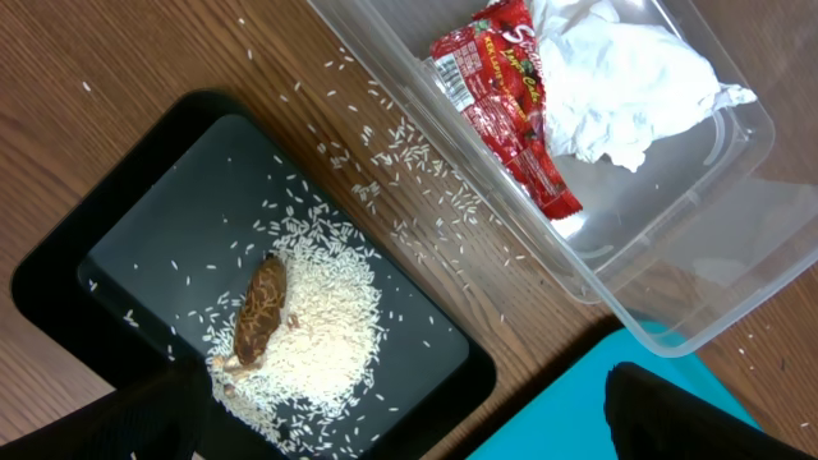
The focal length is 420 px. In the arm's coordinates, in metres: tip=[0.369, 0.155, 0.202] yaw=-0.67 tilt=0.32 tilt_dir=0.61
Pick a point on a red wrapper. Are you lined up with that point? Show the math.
Red wrapper: at (487, 58)
Where the gripper would land: (383, 236)
Offset right in the picture ≈ 0.061 m
Offset up in the picture ≈ 0.113 m
Picture right, in the arm's axes = (cos(yaw), sin(yaw)) = (cos(-0.67), sin(-0.67)) = (0.784, -0.621)
Picture up, in the arm's axes = (-sin(yaw), cos(yaw)) = (0.621, 0.784)
Move = offset right × picture right + offset up × picture up = 0.061 × (0.784, -0.621) + 0.113 × (0.621, 0.784) = (0.118, 0.051) m
New position = tip + move = (0.369, 0.155) + (0.118, 0.051) = (0.487, 0.206) m
Length of the move = √(0.118² + 0.051²) = 0.129 m
Lined up (within 0.02 m)? 0.129 ≥ 0.02, so no
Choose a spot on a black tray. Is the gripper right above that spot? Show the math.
Black tray: at (217, 168)
Where the gripper would land: (383, 236)
Offset right in the picture ≈ -0.112 m
Offset up in the picture ≈ 0.048 m
Picture right, in the arm's axes = (cos(yaw), sin(yaw)) = (cos(-0.67), sin(-0.67)) = (0.784, -0.621)
Picture up, in the arm's axes = (-sin(yaw), cos(yaw)) = (0.621, 0.784)
Move = offset right × picture right + offset up × picture up = -0.112 × (0.784, -0.621) + 0.048 × (0.621, 0.784) = (-0.058, 0.107) m
New position = tip + move = (0.369, 0.155) + (-0.058, 0.107) = (0.311, 0.262) m
Length of the move = √((-0.058)² + 0.107²) = 0.122 m
Lined up (within 0.02 m)? 0.122 ≥ 0.02, so no
